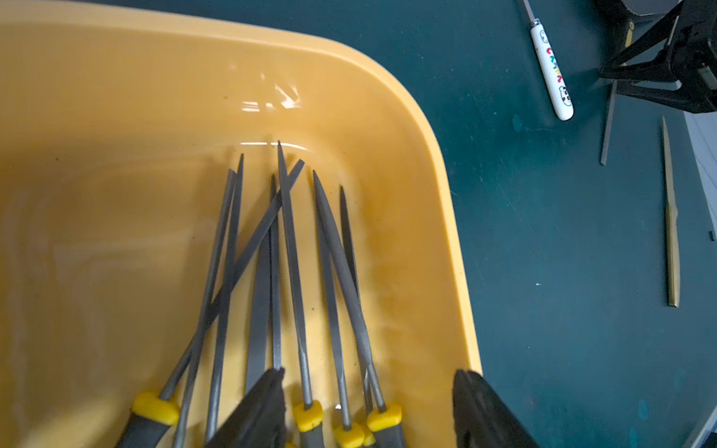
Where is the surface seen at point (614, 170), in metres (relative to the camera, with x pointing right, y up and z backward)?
(0.264, 0.051, -0.311)

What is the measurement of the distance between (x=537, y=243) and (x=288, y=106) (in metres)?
0.214

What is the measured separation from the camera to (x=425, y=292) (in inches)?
5.42

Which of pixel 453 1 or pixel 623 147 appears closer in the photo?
pixel 453 1

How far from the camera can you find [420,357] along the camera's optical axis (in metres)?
0.144

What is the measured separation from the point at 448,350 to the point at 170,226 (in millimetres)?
126

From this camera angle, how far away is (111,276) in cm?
13.0

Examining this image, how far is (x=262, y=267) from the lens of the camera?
0.153 m

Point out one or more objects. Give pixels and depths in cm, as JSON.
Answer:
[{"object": "files", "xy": [293, 279], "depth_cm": 15.5}]

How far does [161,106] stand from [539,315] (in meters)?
0.264

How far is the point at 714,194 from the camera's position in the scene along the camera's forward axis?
1.395ft

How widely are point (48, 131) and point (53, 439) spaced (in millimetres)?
99

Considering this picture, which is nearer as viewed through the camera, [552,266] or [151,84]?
[151,84]

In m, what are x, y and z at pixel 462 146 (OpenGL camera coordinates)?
(0.075, 0.052, -0.223)

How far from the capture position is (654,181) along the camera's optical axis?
0.348 metres

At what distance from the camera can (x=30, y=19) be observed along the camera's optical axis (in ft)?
0.258

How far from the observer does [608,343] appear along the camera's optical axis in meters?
0.274

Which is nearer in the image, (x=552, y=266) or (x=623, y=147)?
(x=552, y=266)
